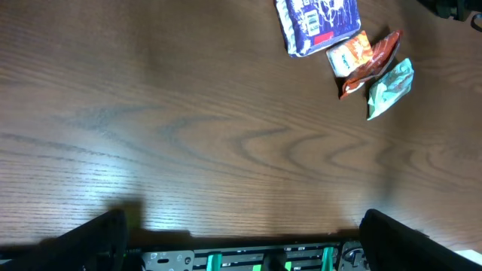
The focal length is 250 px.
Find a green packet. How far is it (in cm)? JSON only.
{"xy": [392, 86], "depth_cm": 49.4}
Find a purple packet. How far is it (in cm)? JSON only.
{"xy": [320, 22], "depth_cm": 37.0}
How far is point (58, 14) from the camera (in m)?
0.284
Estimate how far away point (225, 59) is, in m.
0.373
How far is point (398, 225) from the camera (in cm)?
7.7
